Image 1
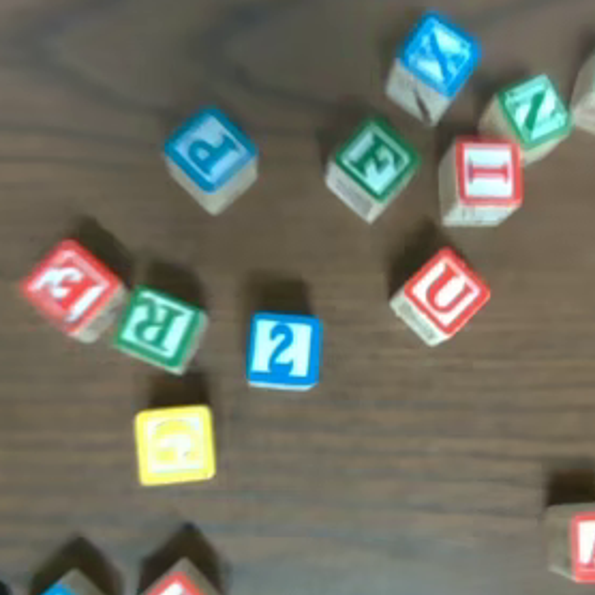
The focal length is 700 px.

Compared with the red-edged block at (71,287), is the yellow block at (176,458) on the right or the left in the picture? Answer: right
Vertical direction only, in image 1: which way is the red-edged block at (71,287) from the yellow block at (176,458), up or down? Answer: up
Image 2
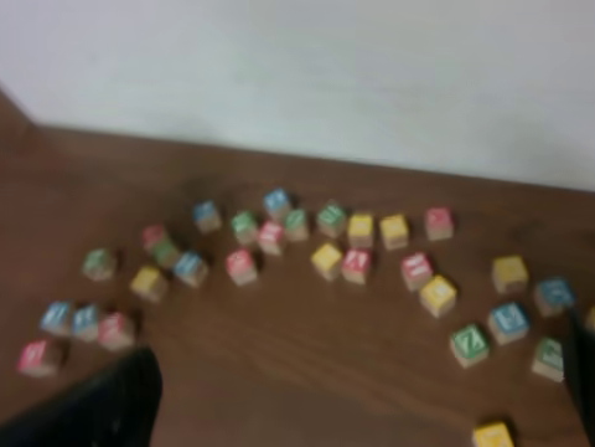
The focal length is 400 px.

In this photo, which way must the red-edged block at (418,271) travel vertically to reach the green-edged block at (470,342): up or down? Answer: down
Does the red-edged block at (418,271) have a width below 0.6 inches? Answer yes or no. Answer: no
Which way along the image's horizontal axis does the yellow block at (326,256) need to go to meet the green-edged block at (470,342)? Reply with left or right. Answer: right
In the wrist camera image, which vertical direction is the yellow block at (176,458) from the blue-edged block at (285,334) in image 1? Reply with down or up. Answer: down
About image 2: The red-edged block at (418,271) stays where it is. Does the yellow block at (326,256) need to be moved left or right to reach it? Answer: right
